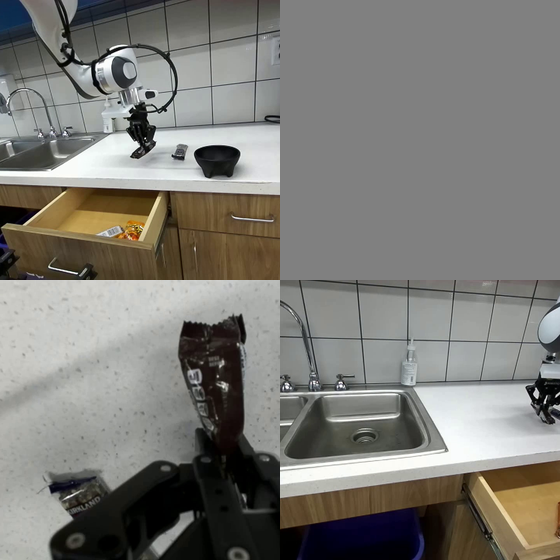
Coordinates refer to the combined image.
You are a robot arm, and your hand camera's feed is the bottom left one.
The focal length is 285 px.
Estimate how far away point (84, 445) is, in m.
0.22
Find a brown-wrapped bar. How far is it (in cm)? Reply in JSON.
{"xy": [218, 381], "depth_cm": 12.5}
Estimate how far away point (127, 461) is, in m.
0.22
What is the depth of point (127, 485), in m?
0.11
